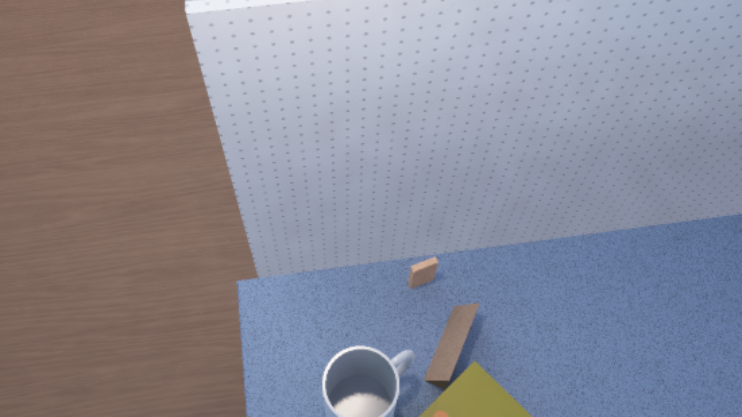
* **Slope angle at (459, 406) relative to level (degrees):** 0 deg
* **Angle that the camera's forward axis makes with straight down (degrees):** 28 deg
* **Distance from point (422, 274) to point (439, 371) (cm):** 12.0 cm
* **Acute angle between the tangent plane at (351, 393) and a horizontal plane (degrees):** 0 deg
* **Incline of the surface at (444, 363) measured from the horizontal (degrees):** 57 deg
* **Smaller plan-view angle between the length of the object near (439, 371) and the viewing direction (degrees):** 21 deg
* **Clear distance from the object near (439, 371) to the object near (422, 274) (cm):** 4.3 cm
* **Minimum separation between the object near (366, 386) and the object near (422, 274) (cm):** 10.2 cm
